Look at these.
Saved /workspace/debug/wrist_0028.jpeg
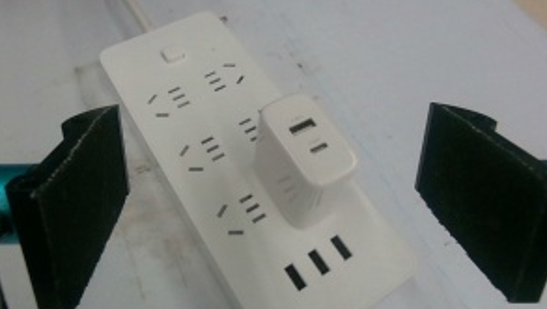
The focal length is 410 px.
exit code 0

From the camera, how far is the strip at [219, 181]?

about 214 mm

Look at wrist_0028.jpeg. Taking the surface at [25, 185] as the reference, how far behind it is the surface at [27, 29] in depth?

about 223 mm

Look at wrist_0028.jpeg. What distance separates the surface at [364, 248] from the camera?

about 203 mm

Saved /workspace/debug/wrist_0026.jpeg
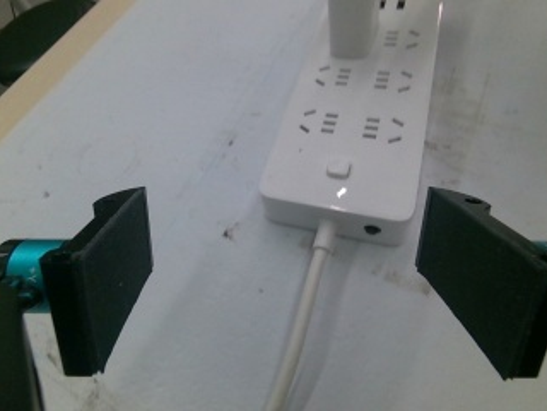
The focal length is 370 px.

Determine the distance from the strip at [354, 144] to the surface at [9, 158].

about 288 mm

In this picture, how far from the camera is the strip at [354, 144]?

about 225 mm

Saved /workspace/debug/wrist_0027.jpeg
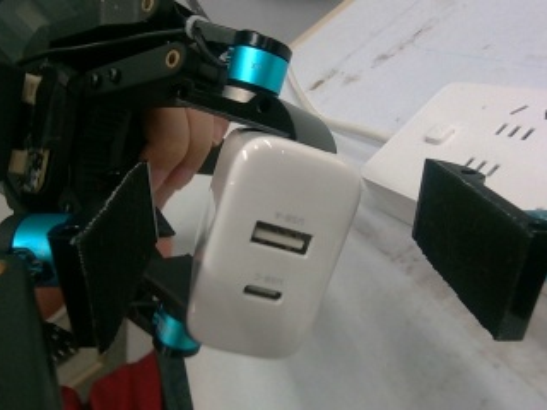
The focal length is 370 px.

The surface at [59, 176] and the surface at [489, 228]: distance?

about 136 mm

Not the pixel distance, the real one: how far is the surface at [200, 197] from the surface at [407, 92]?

about 210 mm

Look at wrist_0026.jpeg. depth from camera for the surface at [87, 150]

about 298 mm

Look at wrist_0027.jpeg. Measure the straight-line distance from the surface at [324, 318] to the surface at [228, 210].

about 140 mm

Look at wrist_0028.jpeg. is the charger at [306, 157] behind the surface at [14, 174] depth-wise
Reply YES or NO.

YES

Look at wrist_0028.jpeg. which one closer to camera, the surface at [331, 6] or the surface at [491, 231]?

the surface at [491, 231]

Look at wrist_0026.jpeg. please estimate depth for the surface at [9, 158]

about 305 mm

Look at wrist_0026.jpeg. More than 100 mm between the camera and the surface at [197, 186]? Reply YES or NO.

YES

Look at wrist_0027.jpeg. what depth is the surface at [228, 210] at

about 81 mm

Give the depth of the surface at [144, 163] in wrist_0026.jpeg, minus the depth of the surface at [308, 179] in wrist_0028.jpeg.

115 mm

